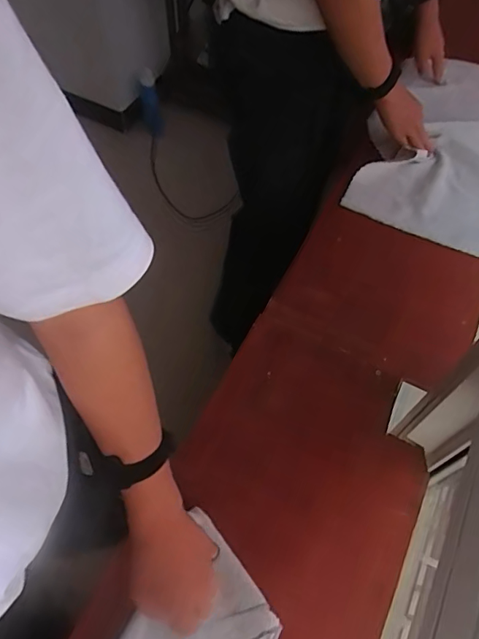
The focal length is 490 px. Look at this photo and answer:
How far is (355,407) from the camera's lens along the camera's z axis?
0.693 metres

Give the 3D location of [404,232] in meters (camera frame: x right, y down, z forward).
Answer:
(0.291, -0.153, 0.859)

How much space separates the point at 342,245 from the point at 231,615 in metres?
0.589

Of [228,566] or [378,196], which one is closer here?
[228,566]

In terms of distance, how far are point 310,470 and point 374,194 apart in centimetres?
51.0

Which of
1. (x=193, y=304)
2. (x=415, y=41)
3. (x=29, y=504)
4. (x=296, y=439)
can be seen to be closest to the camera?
(x=29, y=504)

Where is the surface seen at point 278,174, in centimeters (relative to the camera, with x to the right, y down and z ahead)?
(9.9, -36.8, 123.8)

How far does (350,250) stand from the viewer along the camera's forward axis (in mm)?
842

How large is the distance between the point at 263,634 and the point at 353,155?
911 mm

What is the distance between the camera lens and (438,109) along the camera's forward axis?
0.995 meters

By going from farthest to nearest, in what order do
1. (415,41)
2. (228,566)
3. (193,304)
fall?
1. (193,304)
2. (415,41)
3. (228,566)

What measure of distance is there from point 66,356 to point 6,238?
0.458 ft

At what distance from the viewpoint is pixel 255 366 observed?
726 mm

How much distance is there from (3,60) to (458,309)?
0.731 m

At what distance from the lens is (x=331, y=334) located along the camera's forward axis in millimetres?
754

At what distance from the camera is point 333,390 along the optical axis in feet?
2.313

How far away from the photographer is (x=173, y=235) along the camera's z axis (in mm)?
1411

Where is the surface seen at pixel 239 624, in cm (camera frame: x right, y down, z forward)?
(0.0, 34.2, 54.3)

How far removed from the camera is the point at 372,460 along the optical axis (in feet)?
2.119

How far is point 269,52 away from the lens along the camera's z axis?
0.820m

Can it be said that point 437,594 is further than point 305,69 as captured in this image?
No

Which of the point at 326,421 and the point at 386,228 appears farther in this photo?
the point at 386,228

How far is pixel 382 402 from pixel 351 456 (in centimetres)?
9.9
